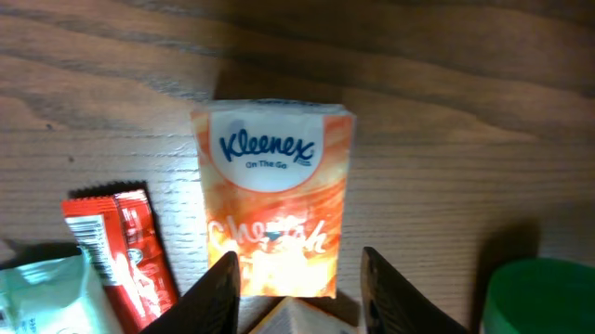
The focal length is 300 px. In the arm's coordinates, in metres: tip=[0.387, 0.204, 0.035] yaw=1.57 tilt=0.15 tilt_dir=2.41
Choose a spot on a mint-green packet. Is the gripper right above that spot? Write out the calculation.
Mint-green packet: pixel (54, 301)
Spot straight below the gripper: (290, 251)
Error right in the image ≈ -0.092 m
Error up in the image ≈ -0.026 m
Image right, in the arm's axes = (cos(yaw), sin(yaw)) = (cos(1.57), sin(1.57)) = (0.001, 1.000)
Image up, in the arm's axes = (-sin(yaw), cos(yaw)) = (-1.000, 0.001)
Move = error right · image right + error up · image up = -0.092 · (0.001, 1.000) + (-0.026) · (-1.000, 0.001) = (0.026, -0.092) m
Target = tip + move = (0.387, 0.204) + (0.026, -0.092) = (0.413, 0.112) m
Distance to move = √(0.026² + (-0.092)²) = 0.096 m
Lined up (within 0.02 m)? 0.096 ≥ 0.02, so no
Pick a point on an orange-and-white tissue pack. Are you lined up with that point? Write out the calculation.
Orange-and-white tissue pack: pixel (275, 142)
Spot straight below the gripper: (290, 251)
Error right in the image ≈ -0.004 m
Error up in the image ≈ 0.040 m
Image right, in the arm's axes = (cos(yaw), sin(yaw)) = (cos(1.57), sin(1.57)) = (0.001, 1.000)
Image up, in the arm's axes = (-sin(yaw), cos(yaw)) = (-1.000, 0.001)
Move = error right · image right + error up · image up = -0.004 · (0.001, 1.000) + 0.040 · (-1.000, 0.001) = (-0.040, -0.004) m
Target = tip + move = (0.387, 0.204) + (-0.040, -0.004) = (0.347, 0.200) m
Distance to move = √((-0.040)² + (-0.004)²) = 0.040 m
Lined up (within 0.02 m)? 0.040 ≥ 0.02, so no
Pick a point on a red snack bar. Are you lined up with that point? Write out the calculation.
Red snack bar: pixel (108, 221)
Spot straight below the gripper: (290, 251)
Error right in the image ≈ -0.072 m
Error up in the image ≈ 0.003 m
Image right, in the arm's axes = (cos(yaw), sin(yaw)) = (cos(1.57), sin(1.57)) = (0.001, 1.000)
Image up, in the arm's axes = (-sin(yaw), cos(yaw)) = (-1.000, 0.001)
Move = error right · image right + error up · image up = -0.072 · (0.001, 1.000) + 0.003 · (-1.000, 0.001) = (-0.003, -0.072) m
Target = tip + move = (0.387, 0.204) + (-0.003, -0.072) = (0.384, 0.132) m
Distance to move = √((-0.003)² + (-0.072)²) = 0.072 m
Lined up (within 0.02 m)? 0.072 ≥ 0.02, so no
